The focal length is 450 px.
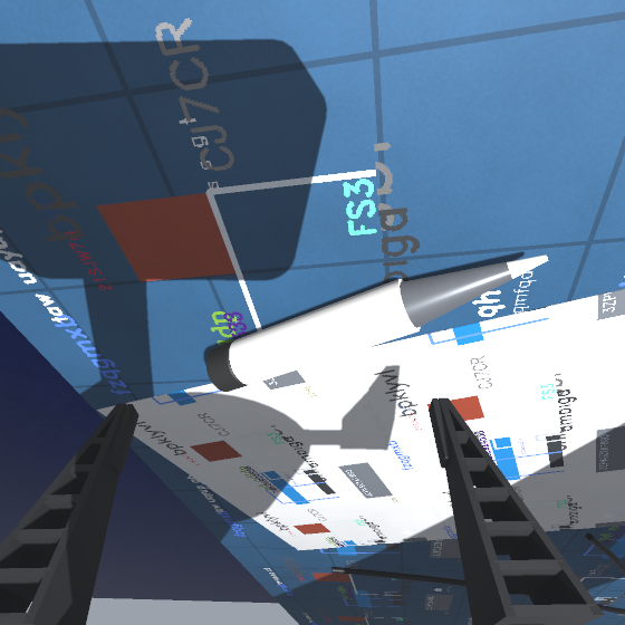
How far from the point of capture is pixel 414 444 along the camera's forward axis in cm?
20.7

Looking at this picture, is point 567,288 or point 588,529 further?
point 588,529

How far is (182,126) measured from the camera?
0.339 ft

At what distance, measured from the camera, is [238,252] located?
5.11 inches

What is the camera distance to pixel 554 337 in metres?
0.149

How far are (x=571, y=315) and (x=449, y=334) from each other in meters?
0.037

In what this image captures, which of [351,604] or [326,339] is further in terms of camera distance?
[351,604]

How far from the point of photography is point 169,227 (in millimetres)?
124

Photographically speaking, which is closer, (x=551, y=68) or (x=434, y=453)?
(x=551, y=68)

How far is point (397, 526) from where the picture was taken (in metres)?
0.287

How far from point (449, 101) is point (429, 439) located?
150 mm

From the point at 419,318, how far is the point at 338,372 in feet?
0.174

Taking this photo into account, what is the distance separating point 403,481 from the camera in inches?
9.34

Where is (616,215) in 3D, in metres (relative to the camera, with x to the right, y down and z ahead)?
(0.077, -0.025, 0.114)

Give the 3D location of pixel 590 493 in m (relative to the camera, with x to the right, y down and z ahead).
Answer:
(0.146, 0.095, 0.236)

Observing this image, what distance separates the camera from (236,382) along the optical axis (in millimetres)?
149

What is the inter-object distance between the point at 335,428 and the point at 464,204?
0.120 m

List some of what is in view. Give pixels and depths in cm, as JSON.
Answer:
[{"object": "marker", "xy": [354, 324], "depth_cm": 12.9}]
